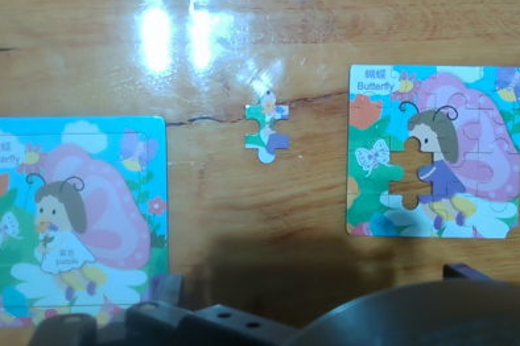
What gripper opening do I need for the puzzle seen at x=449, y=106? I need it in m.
0.12 meters.

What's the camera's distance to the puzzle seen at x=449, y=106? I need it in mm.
422 millimeters.

